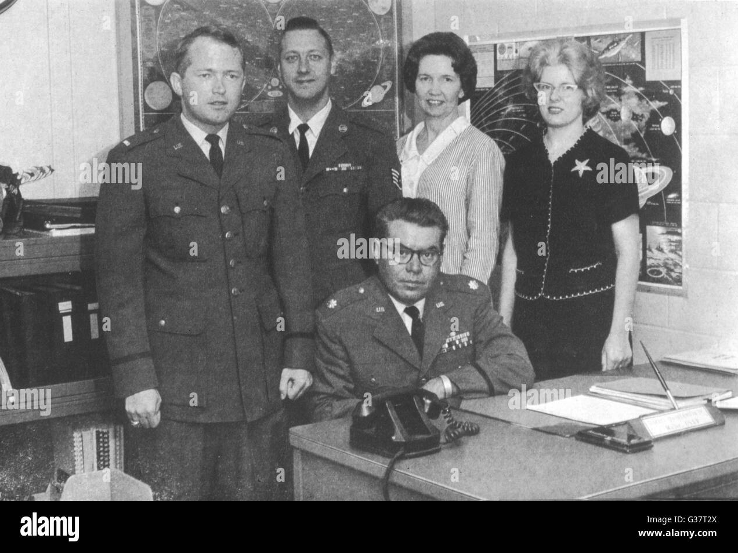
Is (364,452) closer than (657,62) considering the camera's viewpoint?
Yes

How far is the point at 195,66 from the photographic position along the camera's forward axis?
7.16 ft

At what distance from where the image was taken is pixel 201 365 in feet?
7.45

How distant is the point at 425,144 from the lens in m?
2.75

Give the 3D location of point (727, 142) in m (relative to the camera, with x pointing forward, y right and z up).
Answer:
(2.43, 0.98, 0.37)

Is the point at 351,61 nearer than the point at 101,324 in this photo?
No

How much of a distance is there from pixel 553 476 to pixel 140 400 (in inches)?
42.6

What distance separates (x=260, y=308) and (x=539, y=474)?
3.27ft

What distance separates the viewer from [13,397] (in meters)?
2.41

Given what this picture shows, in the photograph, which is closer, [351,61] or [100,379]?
[100,379]

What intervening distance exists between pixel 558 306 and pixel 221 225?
99 centimetres

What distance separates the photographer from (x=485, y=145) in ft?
8.81

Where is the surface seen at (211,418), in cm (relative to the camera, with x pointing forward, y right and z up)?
(228, -41, -37)

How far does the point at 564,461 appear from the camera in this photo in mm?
1577

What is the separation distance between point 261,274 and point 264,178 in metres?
0.25

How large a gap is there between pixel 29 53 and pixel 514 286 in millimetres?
1561

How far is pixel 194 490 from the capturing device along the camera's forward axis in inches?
90.1

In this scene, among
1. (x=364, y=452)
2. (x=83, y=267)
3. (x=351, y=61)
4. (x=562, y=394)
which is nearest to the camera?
(x=364, y=452)

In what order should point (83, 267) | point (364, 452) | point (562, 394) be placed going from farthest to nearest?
1. point (83, 267)
2. point (562, 394)
3. point (364, 452)

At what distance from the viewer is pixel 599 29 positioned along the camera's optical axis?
2.74m

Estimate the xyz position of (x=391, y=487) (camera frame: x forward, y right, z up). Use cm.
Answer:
(161, 4, -38)

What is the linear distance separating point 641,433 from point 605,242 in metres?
0.92

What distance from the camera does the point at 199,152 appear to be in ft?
7.36
